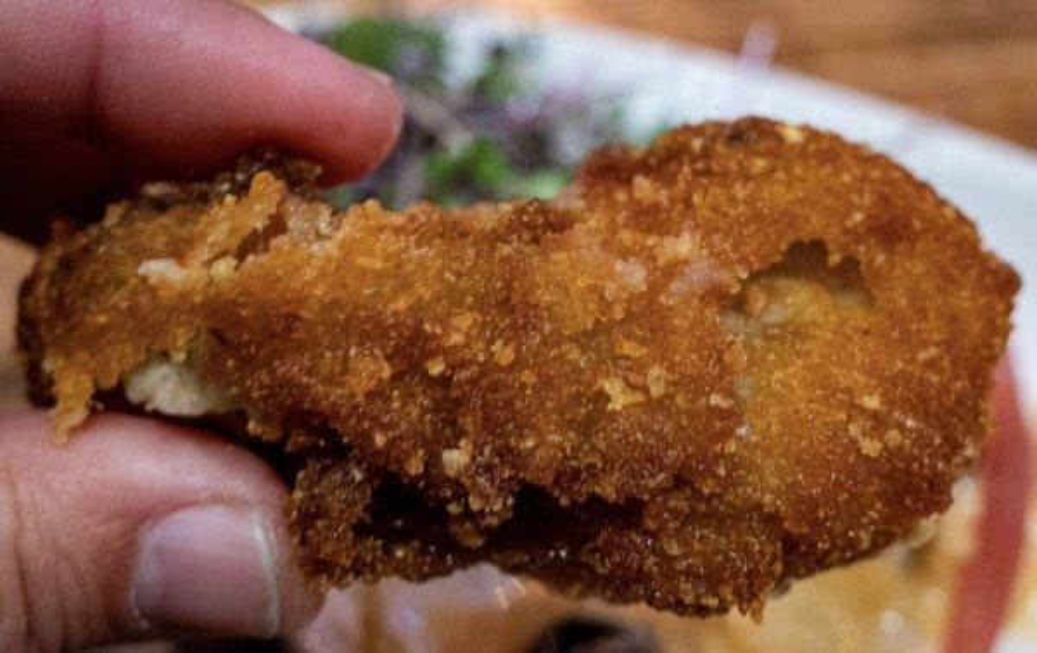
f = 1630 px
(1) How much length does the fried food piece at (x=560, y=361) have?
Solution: Around 9.0 cm.
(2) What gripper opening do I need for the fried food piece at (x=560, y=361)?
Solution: Around 4.0 cm.
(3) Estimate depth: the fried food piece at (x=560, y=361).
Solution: Around 14.8 cm.
